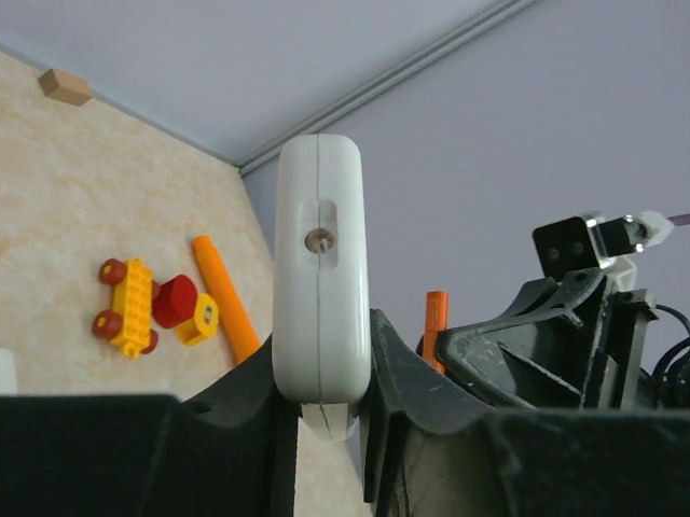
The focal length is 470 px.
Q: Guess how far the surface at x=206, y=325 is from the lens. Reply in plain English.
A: Close to 22.0 inches.
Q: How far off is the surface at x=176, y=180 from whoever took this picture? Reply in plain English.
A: Somewhere near 28.0 inches.
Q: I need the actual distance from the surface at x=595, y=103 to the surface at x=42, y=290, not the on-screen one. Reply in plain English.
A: Around 33.4 inches.
